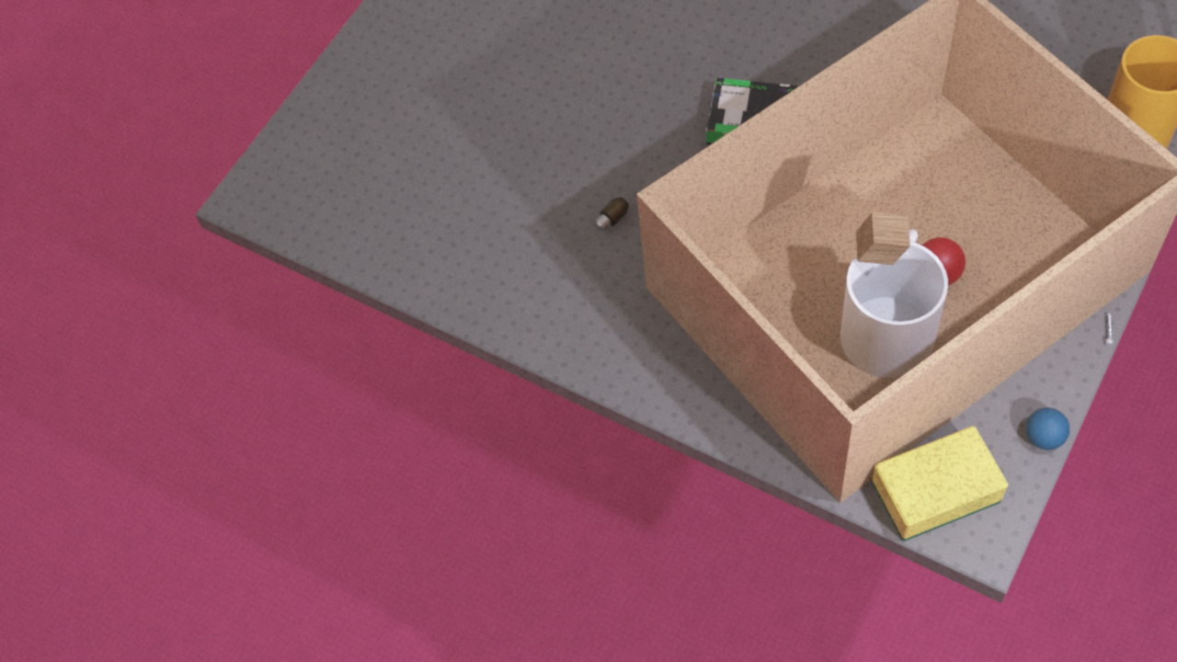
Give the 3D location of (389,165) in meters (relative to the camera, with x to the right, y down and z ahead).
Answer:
(-0.217, -0.180, 1.630)

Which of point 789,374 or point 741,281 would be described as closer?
point 789,374

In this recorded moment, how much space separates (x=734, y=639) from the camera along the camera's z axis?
7.453ft

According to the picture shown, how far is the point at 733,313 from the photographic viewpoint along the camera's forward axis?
1.343 m

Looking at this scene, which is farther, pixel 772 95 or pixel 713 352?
pixel 772 95

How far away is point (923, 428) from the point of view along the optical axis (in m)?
1.389

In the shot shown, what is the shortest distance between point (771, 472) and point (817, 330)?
0.522 ft

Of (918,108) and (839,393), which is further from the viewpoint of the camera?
(918,108)

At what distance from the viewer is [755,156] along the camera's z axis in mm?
1450

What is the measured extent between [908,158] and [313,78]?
0.670 m

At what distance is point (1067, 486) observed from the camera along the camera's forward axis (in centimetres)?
234.3

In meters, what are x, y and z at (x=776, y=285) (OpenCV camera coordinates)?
(0.190, -0.046, 1.511)

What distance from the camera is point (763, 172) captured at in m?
1.484

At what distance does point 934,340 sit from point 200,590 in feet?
4.604

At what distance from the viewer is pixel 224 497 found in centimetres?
246.2

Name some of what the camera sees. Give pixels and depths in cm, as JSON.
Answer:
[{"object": "plug", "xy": [611, 213], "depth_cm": 155.1}, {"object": "ball", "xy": [1047, 428], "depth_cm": 137.3}]

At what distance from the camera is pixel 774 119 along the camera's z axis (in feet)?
4.664

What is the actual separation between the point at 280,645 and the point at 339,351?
52.1 centimetres
